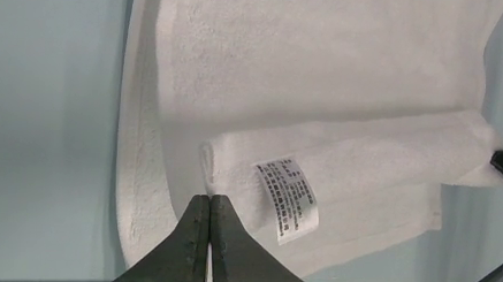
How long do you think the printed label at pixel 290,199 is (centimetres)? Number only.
3.1
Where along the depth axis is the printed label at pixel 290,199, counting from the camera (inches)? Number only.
7.0
